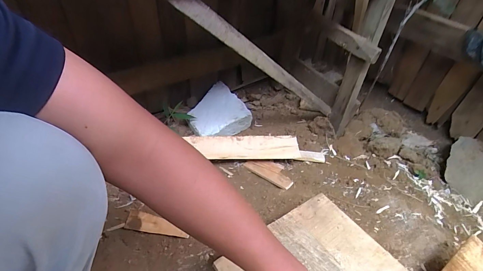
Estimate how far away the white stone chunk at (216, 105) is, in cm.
95.3
